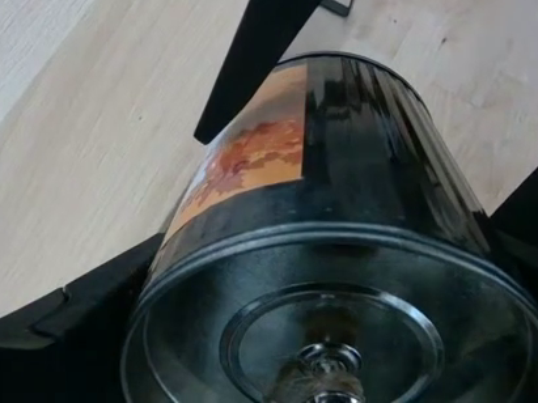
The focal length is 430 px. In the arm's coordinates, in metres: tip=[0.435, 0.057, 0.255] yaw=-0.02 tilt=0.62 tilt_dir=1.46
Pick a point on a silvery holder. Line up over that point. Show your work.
Silvery holder: at (327, 261)
Going straight down, the gripper lands at: (317, 246)
Error right in the picture ≈ -0.003 m
Error up in the picture ≈ -0.005 m
Picture right, in the arm's axes = (cos(yaw), sin(yaw)) = (cos(-0.02), sin(-0.02)) = (1.000, -0.020)
Picture up, in the arm's axes = (-sin(yaw), cos(yaw)) = (0.020, 1.000)
Move = error right * picture right + error up * picture up = -0.003 * (1.000, -0.020) + (-0.005) * (0.020, 1.000) = (-0.003, -0.005) m
Target = tip + move = (0.435, 0.057) + (-0.003, -0.005) = (0.432, 0.052) m
Distance to move = sqrt((-0.003)^2 + (-0.005)^2) = 0.006 m
Lined up to begin with (within 0.02 m)? 0.006 < 0.02, so yes
